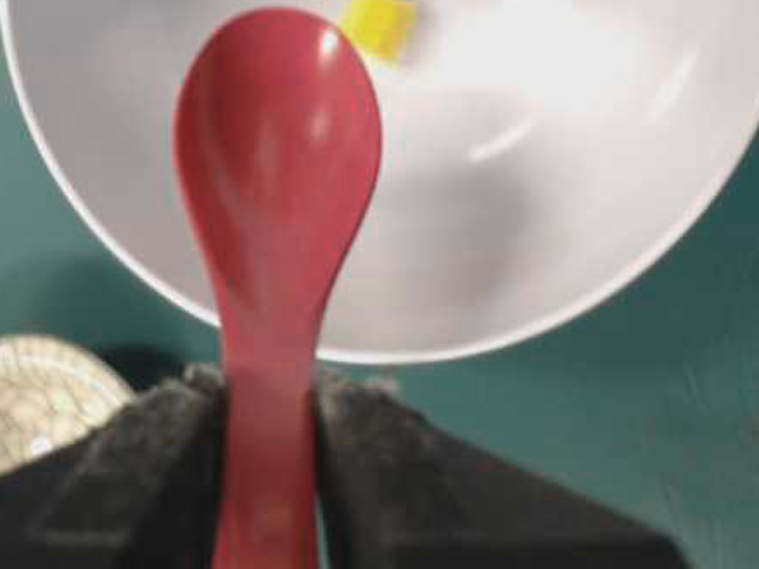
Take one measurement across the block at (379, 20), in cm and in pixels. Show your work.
Physical span ≈ 1.6 cm
Edge pixels: (348, 5), (409, 35)
Span in the image = √((409 - 348)² + (35 - 5)²) = 68 px
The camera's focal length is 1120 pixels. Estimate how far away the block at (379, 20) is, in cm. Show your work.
Depth = focal length × physical span / span in the image = 1120 × 1.6 / 68 = 26.4 cm
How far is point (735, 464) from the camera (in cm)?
28.5
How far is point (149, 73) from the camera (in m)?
0.258
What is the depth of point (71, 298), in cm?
29.7
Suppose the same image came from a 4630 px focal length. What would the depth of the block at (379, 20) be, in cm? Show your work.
Depth = focal length × physical span / span in the image = 4630 × 1.6 / 68 = 108.9 cm
